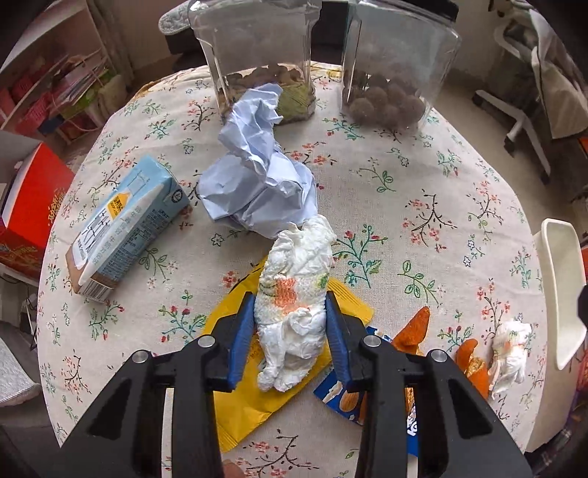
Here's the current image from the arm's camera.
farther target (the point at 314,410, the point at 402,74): The point at 402,74
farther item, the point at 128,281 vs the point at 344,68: The point at 344,68
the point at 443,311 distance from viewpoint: 0.13 metres
